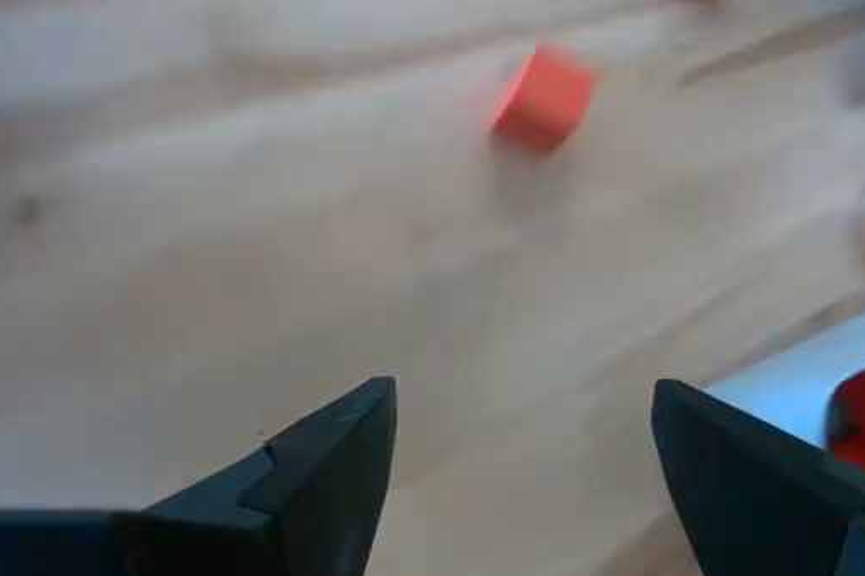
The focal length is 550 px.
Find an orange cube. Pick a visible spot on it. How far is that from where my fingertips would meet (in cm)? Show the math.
Where the fingertips would meet: at (536, 407), depth ≈ 11.0 cm
Orange cube: at (546, 101), depth ≈ 22.1 cm
Ahead = object depth − fingertip depth = 22.1 − 11.0 = 11.1 cm
Right of the fingertips ≈ 1.5 cm
Down from the fingertips ≈ -10.3 cm
Total distance = √(ahead² + right² + down²) = √(11.1² + 1.5² + (-10.3)²) = 15.2 cm
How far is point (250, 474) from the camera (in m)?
0.066
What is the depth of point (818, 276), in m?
0.292
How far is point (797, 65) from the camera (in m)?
0.310
